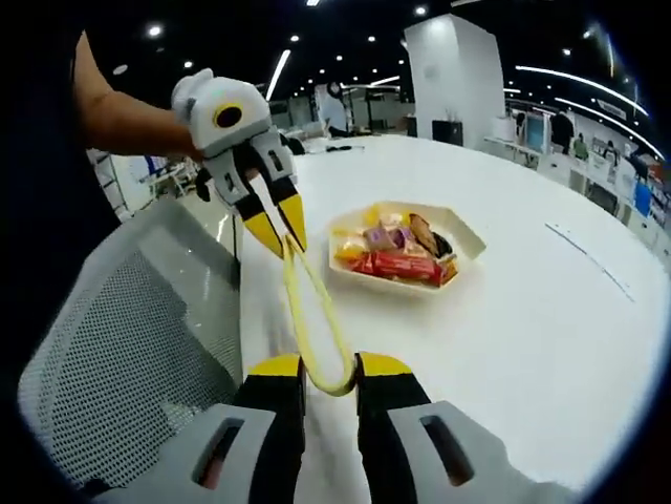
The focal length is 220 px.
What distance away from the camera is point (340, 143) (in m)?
1.378

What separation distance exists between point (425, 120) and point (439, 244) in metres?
3.244

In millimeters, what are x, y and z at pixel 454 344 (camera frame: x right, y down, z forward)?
(112, 81, 168)

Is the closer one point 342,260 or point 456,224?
point 342,260

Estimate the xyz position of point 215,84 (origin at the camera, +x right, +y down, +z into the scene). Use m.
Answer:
(-0.099, -0.146, 0.126)

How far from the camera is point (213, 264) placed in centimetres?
29.1

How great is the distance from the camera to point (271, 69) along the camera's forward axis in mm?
3762

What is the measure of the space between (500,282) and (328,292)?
215 mm

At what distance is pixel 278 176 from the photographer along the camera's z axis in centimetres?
18.9

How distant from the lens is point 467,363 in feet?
0.490

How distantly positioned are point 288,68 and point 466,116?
173.17 inches

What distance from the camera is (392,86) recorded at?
13.990 ft

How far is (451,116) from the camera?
2.098 meters

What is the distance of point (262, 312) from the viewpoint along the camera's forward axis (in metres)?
0.240

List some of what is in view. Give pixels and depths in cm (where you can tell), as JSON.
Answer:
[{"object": "pale hexagonal tray", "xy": [466, 243], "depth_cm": 26.4}, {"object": "white table", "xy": [544, 347]}]

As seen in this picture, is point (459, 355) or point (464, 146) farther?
point (464, 146)

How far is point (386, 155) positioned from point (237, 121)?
2.770 ft

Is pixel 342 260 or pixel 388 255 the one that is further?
pixel 342 260
